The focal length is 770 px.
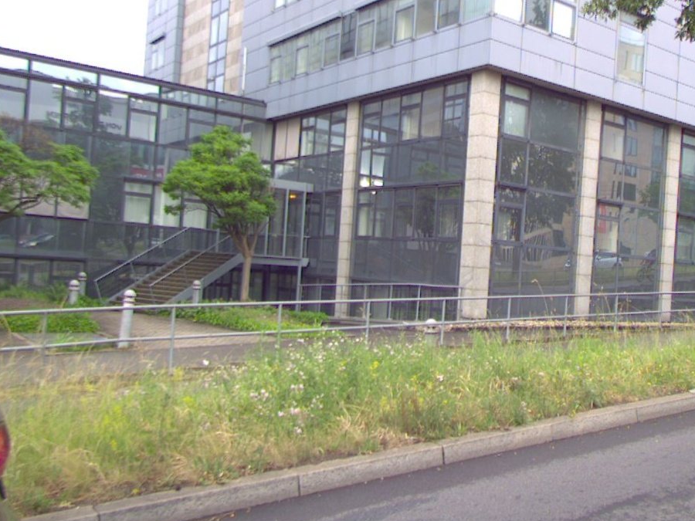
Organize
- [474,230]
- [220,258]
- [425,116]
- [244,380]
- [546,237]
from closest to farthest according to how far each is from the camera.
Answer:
[244,380] → [474,230] → [546,237] → [425,116] → [220,258]

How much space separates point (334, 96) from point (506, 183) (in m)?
9.31

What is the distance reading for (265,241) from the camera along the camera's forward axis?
31.5 meters

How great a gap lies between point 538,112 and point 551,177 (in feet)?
7.06

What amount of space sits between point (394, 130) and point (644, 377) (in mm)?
24963

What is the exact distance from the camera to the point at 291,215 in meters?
36.7

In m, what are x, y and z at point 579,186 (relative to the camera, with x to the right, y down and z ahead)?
(8.18, -2.52, 26.31)

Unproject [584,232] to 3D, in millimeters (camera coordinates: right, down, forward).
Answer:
(8351, -948, 26321)

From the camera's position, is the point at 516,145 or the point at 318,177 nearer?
the point at 516,145

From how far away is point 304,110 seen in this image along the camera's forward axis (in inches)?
1322

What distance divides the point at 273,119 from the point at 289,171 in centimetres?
288

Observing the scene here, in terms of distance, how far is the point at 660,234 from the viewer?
1136 inches

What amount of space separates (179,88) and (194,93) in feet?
2.35

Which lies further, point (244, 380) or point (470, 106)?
point (470, 106)

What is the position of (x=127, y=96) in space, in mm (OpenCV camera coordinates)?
(-8989, -6514, 32738)

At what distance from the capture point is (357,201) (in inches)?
1176

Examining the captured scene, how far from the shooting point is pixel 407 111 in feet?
91.4

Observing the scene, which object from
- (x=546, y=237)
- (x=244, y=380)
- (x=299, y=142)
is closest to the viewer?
(x=244, y=380)

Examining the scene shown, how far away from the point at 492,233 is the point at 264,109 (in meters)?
15.7

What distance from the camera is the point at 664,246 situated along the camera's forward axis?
29034 millimetres

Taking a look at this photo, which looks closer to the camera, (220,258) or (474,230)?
(474,230)

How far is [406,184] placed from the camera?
1067 inches

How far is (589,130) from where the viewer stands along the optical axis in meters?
26.3
